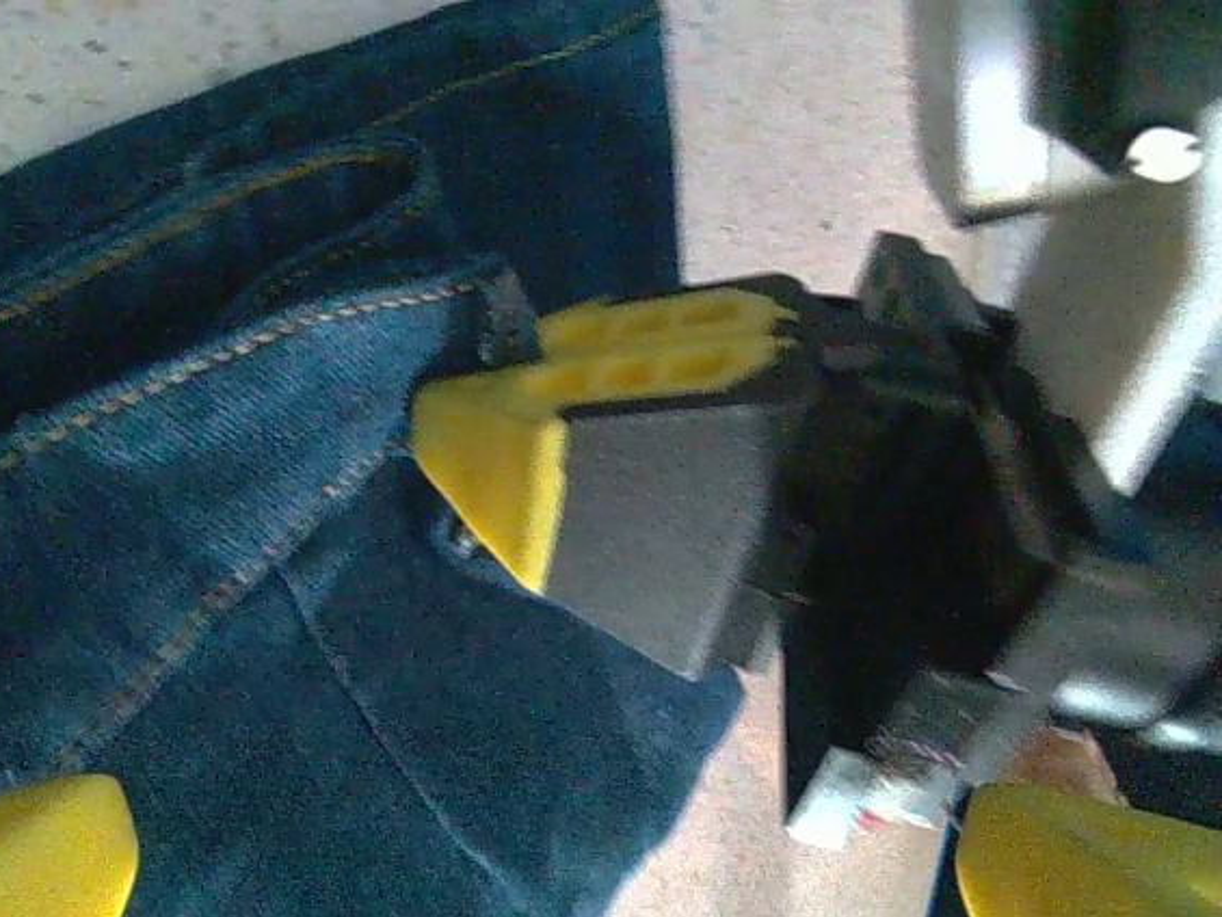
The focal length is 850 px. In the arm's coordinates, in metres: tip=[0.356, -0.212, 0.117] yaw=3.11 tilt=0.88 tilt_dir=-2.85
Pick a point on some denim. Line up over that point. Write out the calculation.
Denim: pixel (152, 552)
Going straight down, the gripper lands at: (186, 641)
Gap right in the image ~ -0.005 m
Gap up in the image ~ 0.018 m
Image right, in the arm's axes = (cos(yaw), sin(yaw)) = (cos(3.11), sin(3.11)) = (-1.000, 0.032)
Image up, in the arm's axes = (-sin(yaw), cos(yaw)) = (-0.032, -1.000)
Move = gap right * image right + gap up * image up = -0.005 * (-1.000, 0.032) + 0.018 * (-0.032, -1.000) = (0.004, -0.018) m
New position = tip + move = (0.356, -0.212) + (0.004, -0.018) = (0.360, -0.230) m
Distance to move = sqrt(0.004**2 + (-0.018)**2) = 0.018 m
Lined up before moving (within 0.02 m)? 0.018 < 0.02, so yes
